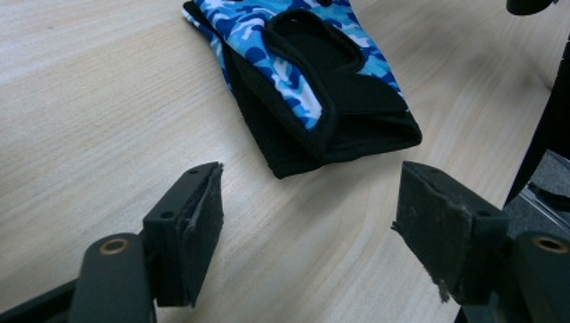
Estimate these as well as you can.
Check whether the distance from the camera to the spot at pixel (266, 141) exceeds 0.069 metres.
yes
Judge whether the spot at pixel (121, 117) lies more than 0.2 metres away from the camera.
no
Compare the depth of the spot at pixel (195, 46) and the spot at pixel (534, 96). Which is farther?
The spot at pixel (534, 96) is the farther one.
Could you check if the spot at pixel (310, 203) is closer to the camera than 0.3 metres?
yes
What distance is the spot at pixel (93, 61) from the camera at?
About 0.134 metres from the camera.
